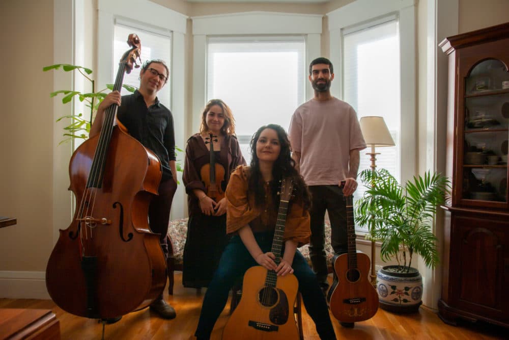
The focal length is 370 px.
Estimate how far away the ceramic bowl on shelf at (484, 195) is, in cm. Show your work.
Endpoints: (471, 195), (493, 196)
Actual span ≈ 13.8 cm
Span in the image = √((493 - 471)² + (196 - 195)²) = 22 px
Depth = focal length · actual span / span in the image = 370 · 13.8 / 22 = 232.1 cm
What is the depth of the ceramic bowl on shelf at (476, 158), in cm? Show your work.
Endpoints: (465, 158), (485, 158)
Actual span ≈ 12.6 cm
Span in the image = 485 - 465 = 20 px
Depth = focal length · actual span / span in the image = 370 · 12.6 / 20 = 233.1 cm
